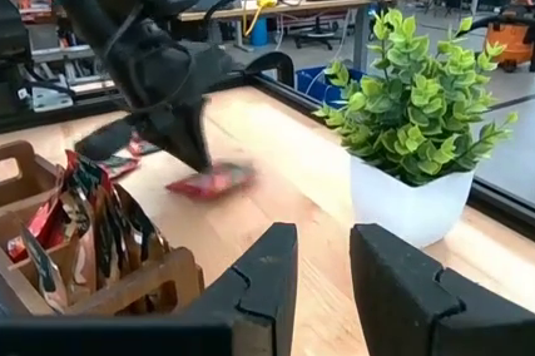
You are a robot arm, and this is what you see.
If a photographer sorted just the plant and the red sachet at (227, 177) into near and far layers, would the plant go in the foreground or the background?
the foreground
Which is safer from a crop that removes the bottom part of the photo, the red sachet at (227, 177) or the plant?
the plant
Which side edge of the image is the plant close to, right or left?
right
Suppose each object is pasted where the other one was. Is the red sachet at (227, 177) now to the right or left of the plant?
right
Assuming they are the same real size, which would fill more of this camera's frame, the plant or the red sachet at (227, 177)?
the plant
